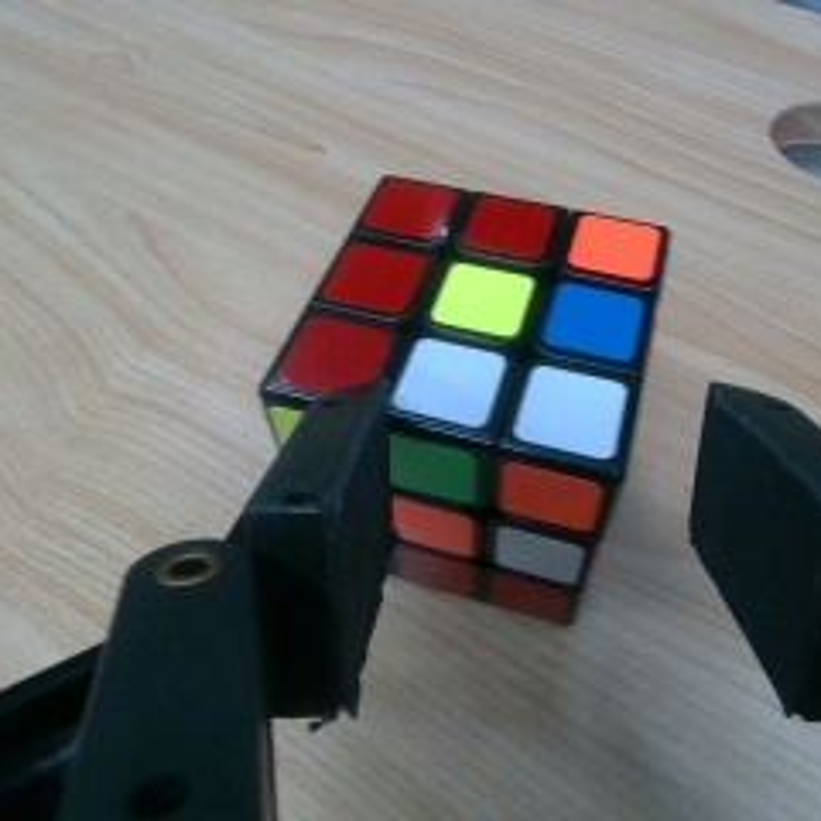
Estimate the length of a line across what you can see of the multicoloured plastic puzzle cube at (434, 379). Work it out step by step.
Actual size ≈ 4.7 cm
Endpoints: (290, 344), (632, 429)
Size in the image = √((632 − 290)² + (429 − 344)²) = 352 px
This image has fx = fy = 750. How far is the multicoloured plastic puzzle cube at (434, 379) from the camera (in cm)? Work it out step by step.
Depth = focal length × actual size ÷ size in the image = 750 × 4.7 ÷ 352 = 10.0 cm
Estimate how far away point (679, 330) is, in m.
0.195
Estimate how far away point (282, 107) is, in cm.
25.8
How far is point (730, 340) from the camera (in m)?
0.193
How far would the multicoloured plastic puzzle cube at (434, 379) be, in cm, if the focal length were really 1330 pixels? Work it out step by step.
Depth = focal length × actual size ÷ size in the image = 1330 × 4.7 ÷ 352 = 17.8 cm
